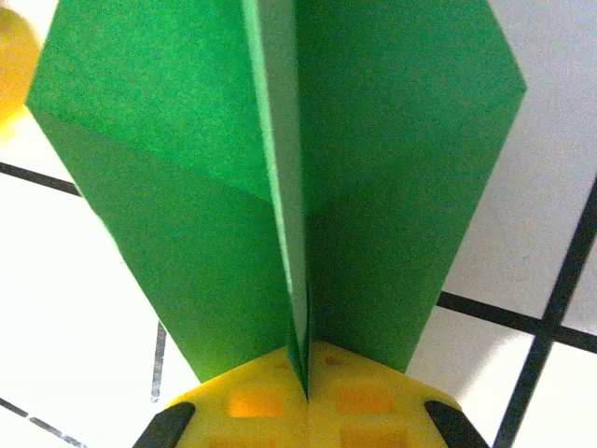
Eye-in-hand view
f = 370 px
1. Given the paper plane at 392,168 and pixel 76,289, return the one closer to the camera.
The nearer to the camera, of the paper plane at 392,168 and pixel 76,289, is the paper plane at 392,168.
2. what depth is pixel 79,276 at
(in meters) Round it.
From where the picture was taken, pixel 79,276 is about 0.13 meters away.
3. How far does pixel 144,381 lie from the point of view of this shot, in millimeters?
The depth of pixel 144,381 is 125 millimeters.
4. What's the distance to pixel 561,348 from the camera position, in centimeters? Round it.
Pixel 561,348 lies at roughly 8 centimeters from the camera.
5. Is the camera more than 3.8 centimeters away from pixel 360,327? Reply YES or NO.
YES
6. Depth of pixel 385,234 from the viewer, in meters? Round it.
Along the camera's viewing axis, pixel 385,234 is 0.07 meters out.
